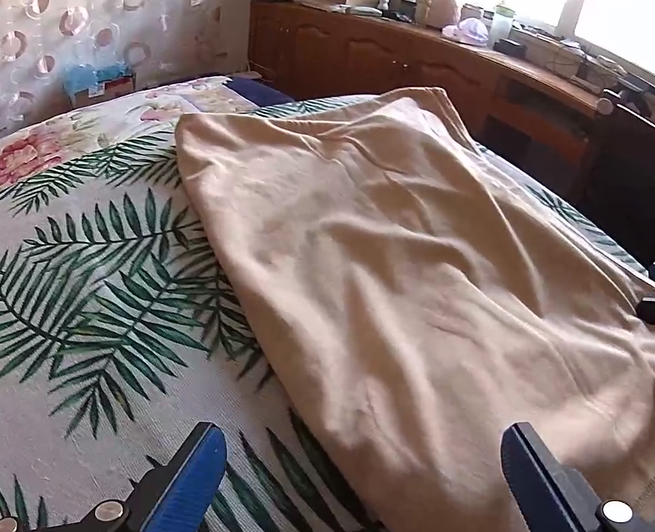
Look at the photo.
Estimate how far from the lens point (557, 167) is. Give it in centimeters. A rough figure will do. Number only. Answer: 113
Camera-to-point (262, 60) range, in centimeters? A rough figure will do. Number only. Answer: 190
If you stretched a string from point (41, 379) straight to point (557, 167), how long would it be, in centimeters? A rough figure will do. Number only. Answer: 136
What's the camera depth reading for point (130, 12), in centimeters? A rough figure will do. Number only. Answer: 144
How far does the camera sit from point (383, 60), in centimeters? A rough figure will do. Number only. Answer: 138
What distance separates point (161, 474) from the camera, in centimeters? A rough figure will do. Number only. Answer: 8
